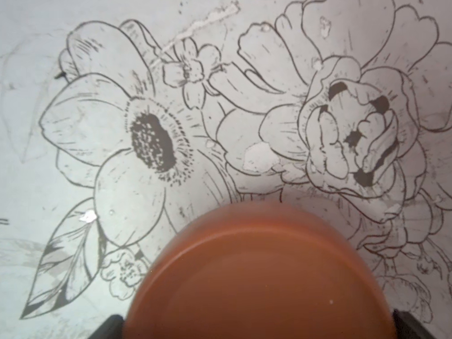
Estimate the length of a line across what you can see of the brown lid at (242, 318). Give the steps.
Actual size ≈ 7.2 cm
Edge pixels: (127, 318), (391, 318)
Size in the image = 391 - 127 = 264 px
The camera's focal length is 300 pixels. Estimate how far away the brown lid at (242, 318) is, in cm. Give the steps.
Depth = focal length × actual size / size in the image = 300 × 7.2 / 264 = 8.2 cm
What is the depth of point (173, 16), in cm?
11.9
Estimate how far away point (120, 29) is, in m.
0.118
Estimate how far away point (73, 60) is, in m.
0.118
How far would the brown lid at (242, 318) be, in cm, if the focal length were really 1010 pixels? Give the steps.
Depth = focal length × actual size / size in the image = 1010 × 7.2 / 264 = 27.5 cm
